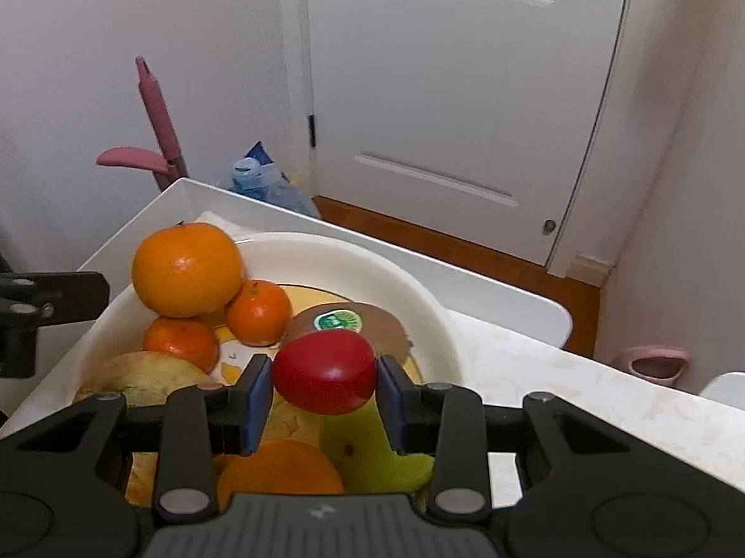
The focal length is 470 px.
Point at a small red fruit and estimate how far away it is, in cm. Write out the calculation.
Location: (325, 371)
Opposite edges: (324, 330), (324, 415)
Size in the image = 415 - 330 = 85 px
Physical size ~ 2.5 cm
Distance = focal length * physical size / size in the image = 470 * 2.5 / 85 = 13.8 cm
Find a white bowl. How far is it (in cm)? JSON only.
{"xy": [415, 302], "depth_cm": 24.5}
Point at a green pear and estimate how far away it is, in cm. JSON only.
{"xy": [365, 450], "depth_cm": 17.4}
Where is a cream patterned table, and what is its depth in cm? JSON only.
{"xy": [629, 415], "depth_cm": 21.4}
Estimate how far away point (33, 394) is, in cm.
23.0
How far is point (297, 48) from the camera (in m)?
1.191
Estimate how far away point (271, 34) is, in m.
1.131
